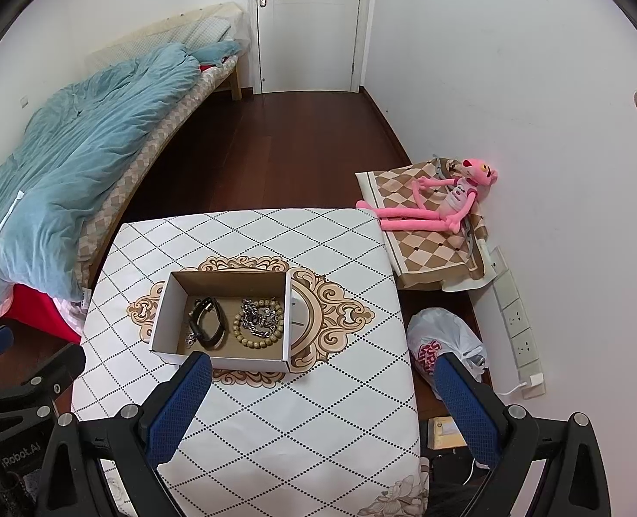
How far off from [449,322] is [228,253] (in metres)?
0.641

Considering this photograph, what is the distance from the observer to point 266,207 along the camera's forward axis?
1162 millimetres

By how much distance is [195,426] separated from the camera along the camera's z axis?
0.283 metres

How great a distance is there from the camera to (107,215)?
21.74 inches

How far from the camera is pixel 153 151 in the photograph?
2.449 feet

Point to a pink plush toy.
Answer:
[437, 205]

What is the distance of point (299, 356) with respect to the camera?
35.3cm

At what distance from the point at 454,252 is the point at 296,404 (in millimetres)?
655

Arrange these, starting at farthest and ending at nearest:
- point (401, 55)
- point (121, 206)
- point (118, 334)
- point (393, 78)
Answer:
point (393, 78)
point (401, 55)
point (121, 206)
point (118, 334)

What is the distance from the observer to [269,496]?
0.765 ft

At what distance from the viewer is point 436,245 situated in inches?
30.05

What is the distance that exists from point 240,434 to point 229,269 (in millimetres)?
262

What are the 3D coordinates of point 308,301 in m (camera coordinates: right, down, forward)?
(-0.015, 0.065, 0.403)

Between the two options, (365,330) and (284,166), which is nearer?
(365,330)

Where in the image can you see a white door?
(309, 36)

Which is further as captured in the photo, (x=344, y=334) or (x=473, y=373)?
(x=473, y=373)

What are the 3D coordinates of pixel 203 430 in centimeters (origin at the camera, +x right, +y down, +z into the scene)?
(-15.8, 22.8, 28.0)

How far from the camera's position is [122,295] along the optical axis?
39.2 cm

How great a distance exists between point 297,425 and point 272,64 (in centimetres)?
244.9
